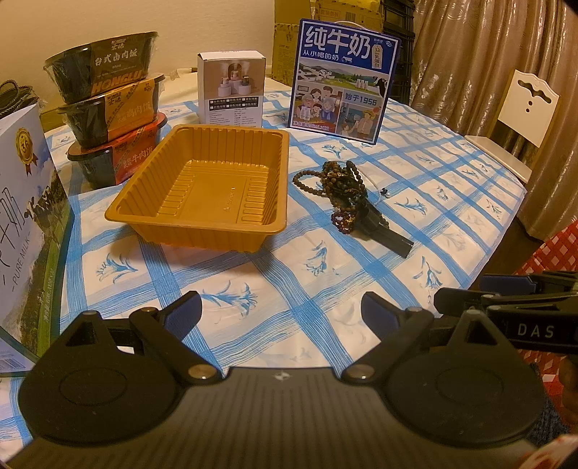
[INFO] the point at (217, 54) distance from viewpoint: 0.47 m
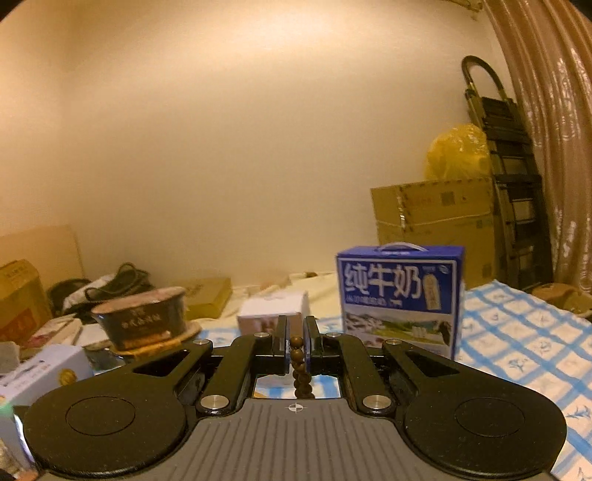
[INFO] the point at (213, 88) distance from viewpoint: 1.15 m
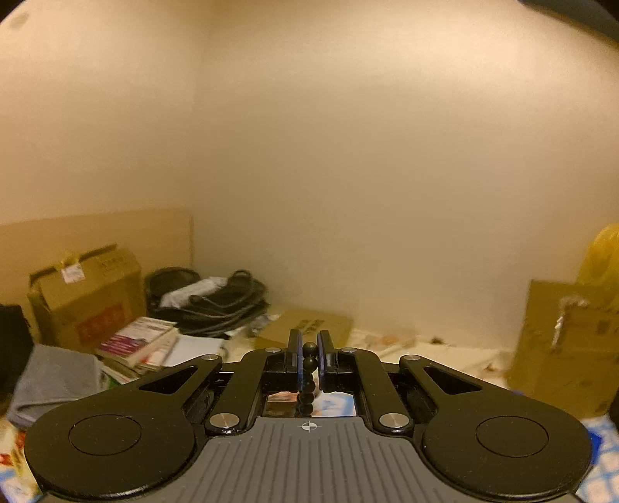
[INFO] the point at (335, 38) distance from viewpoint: 1.05 m
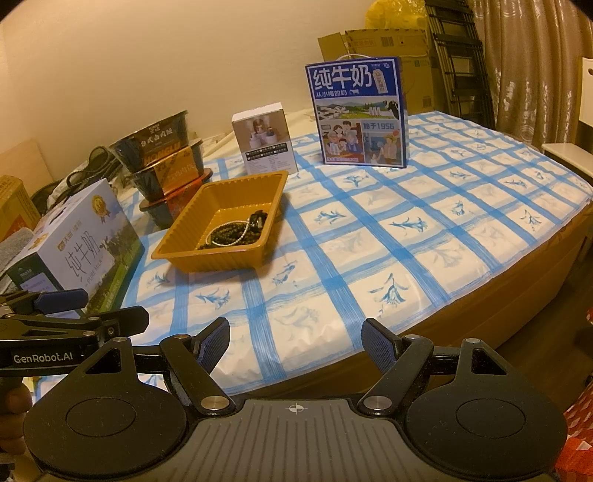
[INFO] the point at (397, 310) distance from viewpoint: 0.33 m
